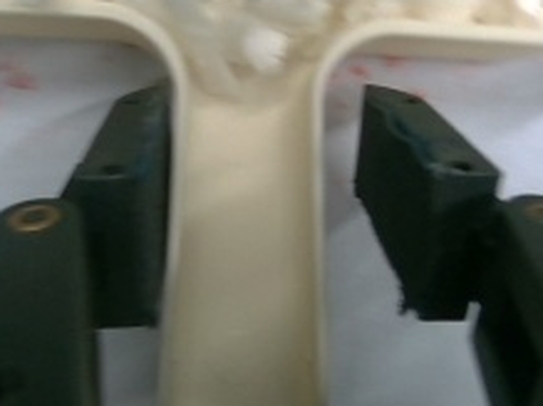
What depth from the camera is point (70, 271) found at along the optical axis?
0.058 m

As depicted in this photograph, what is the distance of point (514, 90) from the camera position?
0.119m

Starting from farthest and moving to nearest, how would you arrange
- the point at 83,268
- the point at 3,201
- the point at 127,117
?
the point at 3,201, the point at 127,117, the point at 83,268

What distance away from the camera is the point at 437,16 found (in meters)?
0.097

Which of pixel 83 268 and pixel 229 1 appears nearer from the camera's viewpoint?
pixel 83 268

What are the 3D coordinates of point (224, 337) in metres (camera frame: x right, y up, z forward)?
(-0.008, -0.023, 0.093)

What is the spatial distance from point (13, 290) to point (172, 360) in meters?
0.041

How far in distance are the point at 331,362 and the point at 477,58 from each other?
0.232ft

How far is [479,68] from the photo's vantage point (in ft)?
0.389

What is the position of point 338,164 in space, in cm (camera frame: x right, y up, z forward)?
(1.4, 0.8, 11.3)

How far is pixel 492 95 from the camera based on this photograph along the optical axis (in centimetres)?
11.9

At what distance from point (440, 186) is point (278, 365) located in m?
0.043

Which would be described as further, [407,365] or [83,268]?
[407,365]

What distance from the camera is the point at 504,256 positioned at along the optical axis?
0.068m

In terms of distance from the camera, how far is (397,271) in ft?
0.267

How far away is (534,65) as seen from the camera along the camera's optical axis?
121 millimetres

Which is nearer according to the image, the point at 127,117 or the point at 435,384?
the point at 127,117

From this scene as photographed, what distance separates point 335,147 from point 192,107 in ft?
0.110

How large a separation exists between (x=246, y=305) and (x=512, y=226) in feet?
0.148

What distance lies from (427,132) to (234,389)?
53mm

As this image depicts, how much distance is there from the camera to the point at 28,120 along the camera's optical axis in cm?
10.4

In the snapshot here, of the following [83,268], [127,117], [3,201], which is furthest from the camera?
[3,201]

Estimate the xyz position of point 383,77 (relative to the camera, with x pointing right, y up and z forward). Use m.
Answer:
(0.022, 0.025, 0.107)
